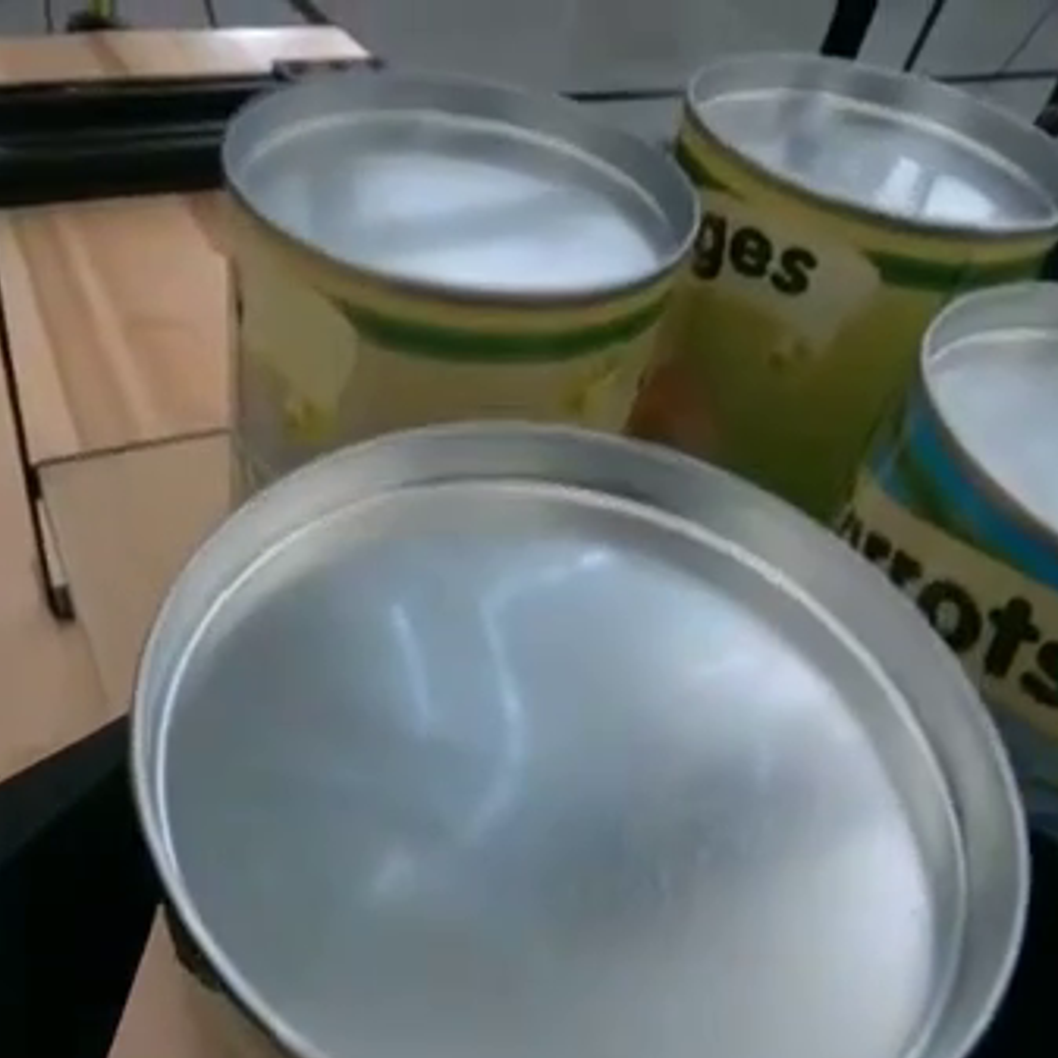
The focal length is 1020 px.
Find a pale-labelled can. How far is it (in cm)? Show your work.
Position in the image: (459, 233)
Edges: (234, 286), (677, 271)
Size in pixels = √((677 − 234)² + (286 − 271)²) = 443 px
Actual size ≈ 5.8 cm
Depth = focal length × actual size / size in pixels = 1020 × 5.8 / 443 = 13.4 cm
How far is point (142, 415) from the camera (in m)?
0.324
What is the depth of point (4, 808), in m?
0.078
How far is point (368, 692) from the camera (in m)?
0.090
